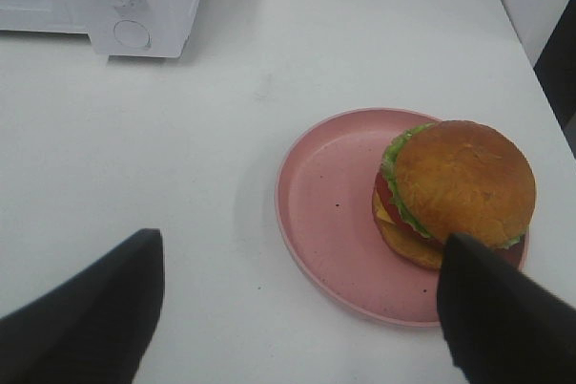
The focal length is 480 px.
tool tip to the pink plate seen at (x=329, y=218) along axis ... 10.0 inches
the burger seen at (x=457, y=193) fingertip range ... 9.0 inches
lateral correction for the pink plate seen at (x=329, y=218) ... Right
